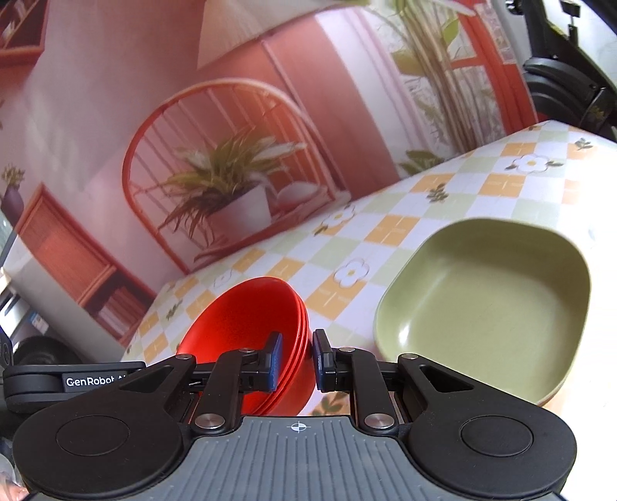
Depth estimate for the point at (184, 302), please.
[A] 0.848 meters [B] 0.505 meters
[B] 0.505 meters

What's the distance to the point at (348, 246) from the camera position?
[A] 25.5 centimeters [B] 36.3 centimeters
[B] 36.3 centimeters

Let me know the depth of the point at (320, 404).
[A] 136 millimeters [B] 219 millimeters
[B] 219 millimeters

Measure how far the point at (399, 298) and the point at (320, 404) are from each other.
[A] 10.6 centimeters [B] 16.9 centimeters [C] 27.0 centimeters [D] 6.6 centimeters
[A] 10.6 centimeters

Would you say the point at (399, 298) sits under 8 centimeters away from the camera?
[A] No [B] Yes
[A] No

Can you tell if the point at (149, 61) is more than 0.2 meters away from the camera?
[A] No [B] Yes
[B] Yes

